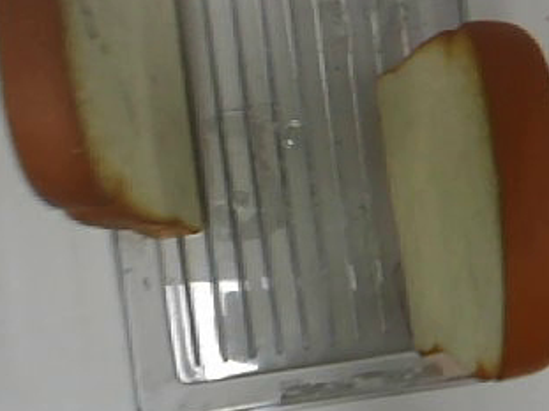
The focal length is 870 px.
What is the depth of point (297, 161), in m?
0.346
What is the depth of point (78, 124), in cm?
22.0
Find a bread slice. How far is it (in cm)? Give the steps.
Position in the image: (470, 108)
Endpoints: (457, 30), (506, 376)
Span in the image = √((506 − 457)² + (376 − 30)²) = 349 px
Actual span ≈ 9.3 cm
Distance from the camera = focal length × actual span ÷ span in the image = 870 × 9.3 ÷ 349 = 23.2 cm
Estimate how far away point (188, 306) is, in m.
0.348
